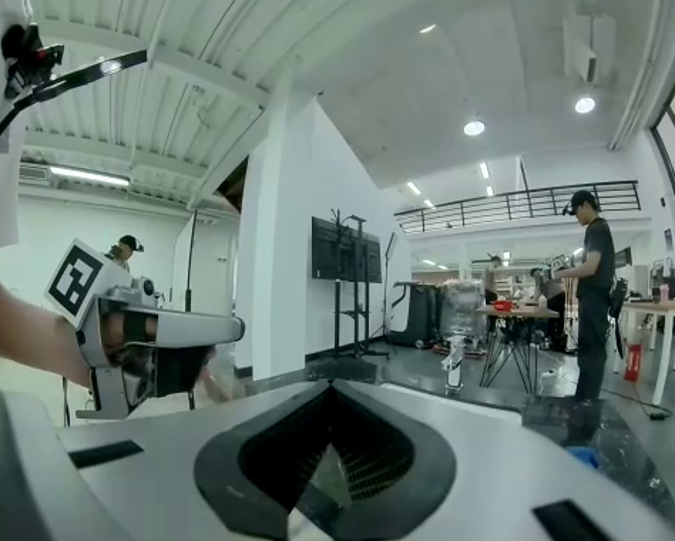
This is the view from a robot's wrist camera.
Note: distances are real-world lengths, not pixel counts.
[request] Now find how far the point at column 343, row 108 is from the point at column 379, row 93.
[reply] 102.2 cm or so.
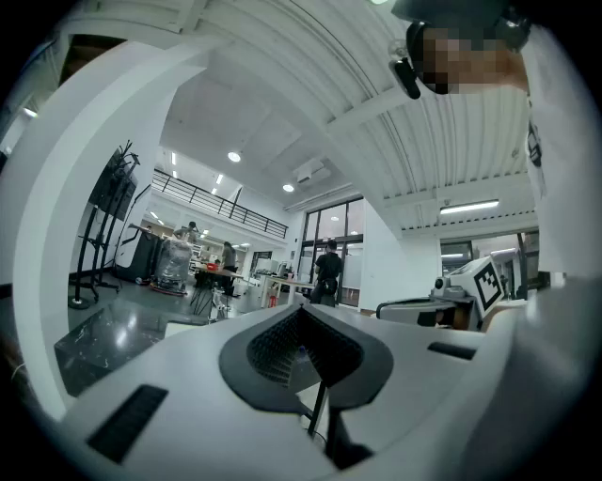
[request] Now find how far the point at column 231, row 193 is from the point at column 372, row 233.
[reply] 756.4 cm or so.
